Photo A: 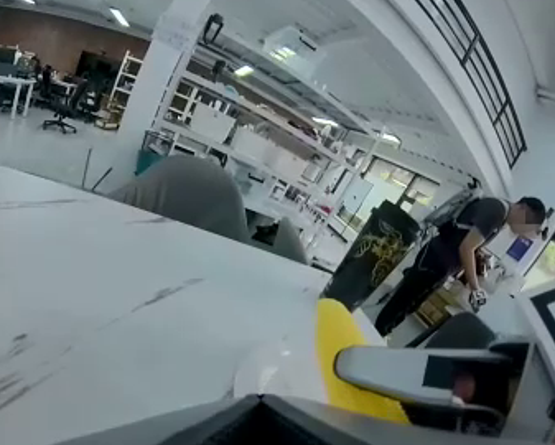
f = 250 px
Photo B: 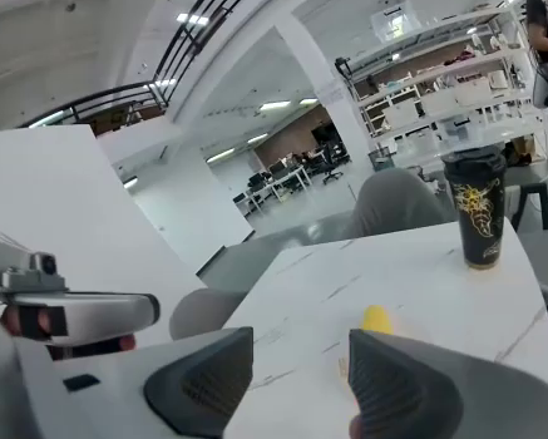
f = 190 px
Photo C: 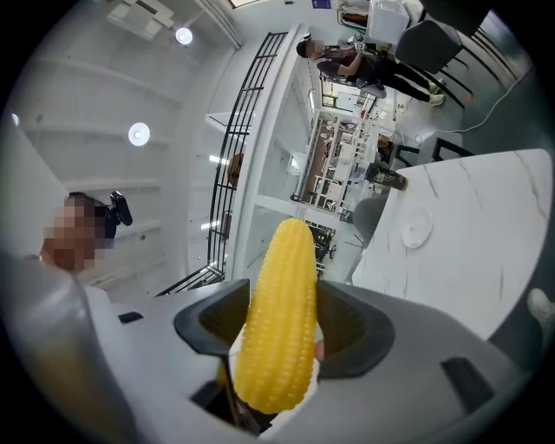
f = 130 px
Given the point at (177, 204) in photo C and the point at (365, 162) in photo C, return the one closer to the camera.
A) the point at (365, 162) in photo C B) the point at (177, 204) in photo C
A
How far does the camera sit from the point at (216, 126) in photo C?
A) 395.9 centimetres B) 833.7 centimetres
A
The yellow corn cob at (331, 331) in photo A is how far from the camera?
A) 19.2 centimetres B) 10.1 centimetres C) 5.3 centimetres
A
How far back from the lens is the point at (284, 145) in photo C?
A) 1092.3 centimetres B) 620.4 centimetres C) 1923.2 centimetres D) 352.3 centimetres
D
